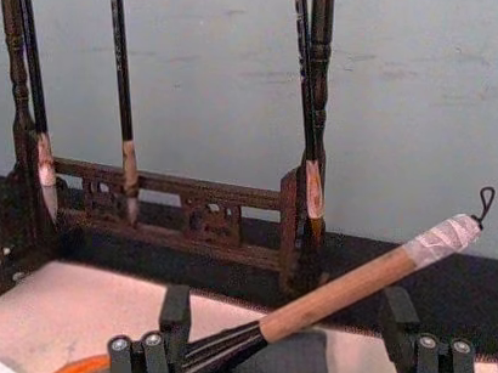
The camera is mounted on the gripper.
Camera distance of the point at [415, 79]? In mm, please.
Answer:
Roughly 422 mm.
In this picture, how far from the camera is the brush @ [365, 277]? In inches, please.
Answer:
9.1 in from the camera.
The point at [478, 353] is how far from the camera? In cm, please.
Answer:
Looks like 33.6 cm.
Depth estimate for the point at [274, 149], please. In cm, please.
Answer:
About 50.5 cm.
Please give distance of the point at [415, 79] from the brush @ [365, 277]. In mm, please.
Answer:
Approximately 255 mm.
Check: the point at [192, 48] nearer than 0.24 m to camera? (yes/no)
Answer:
no
